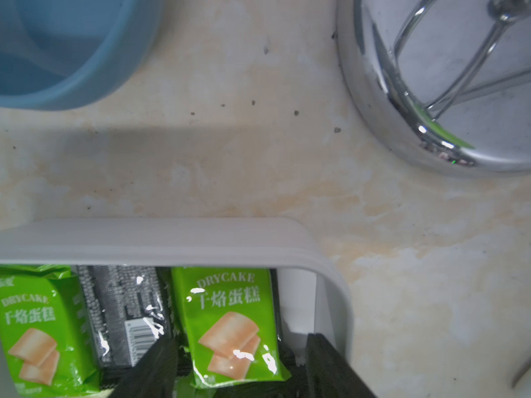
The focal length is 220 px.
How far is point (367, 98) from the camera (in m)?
0.109
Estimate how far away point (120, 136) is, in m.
0.129
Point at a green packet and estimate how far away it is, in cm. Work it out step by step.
Location: (35, 296)
Edge pixels: (0, 339), (87, 320)
Size in the image = √((87 − 0)² + (339 − 320)²) = 89 px
Actual size ≈ 4.6 cm
Depth = focal length × actual size / size in the image = 220 × 4.6 / 89 = 11.4 cm
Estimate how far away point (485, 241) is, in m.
0.122
